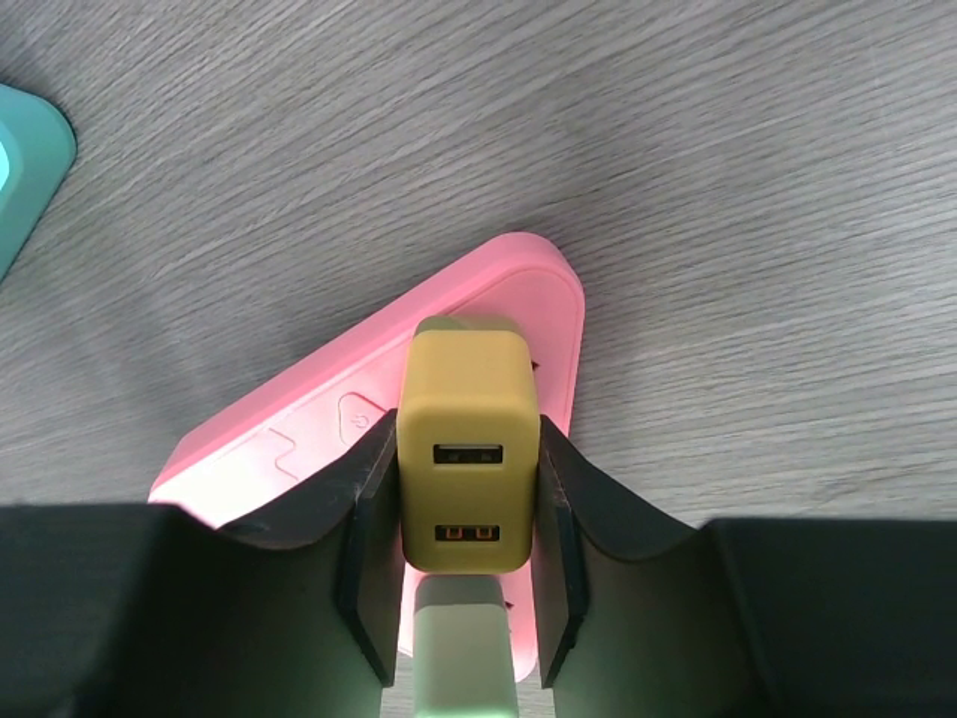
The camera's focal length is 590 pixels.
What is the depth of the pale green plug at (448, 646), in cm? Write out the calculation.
Physical span ≈ 2.5 cm
Opposite edges: (413, 646), (510, 646)
Span in pixels = 510 - 413 = 97 px
Depth = focal length × physical span / span in pixels = 590 × 2.5 / 97 = 15.2 cm
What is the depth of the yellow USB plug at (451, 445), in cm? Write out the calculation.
Physical span ≈ 2.7 cm
Opposite edges: (398, 445), (537, 445)
Span in pixels = 537 - 398 = 139 px
Depth = focal length × physical span / span in pixels = 590 × 2.7 / 139 = 11.5 cm
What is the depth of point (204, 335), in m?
0.247
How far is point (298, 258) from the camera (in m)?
0.214
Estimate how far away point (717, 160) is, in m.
0.152
